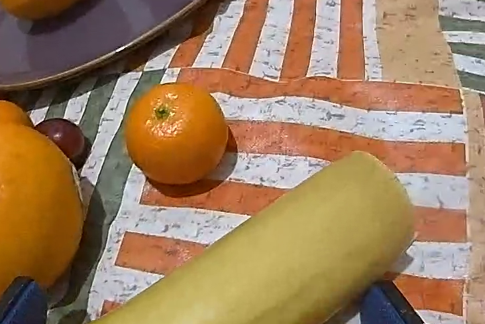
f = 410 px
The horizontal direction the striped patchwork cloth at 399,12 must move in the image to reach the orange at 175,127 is left.
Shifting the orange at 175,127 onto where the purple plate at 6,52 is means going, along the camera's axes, 4.4 inches left, 2.4 inches up and 3.8 inches forward.
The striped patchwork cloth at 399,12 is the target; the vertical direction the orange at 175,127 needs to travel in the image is up.
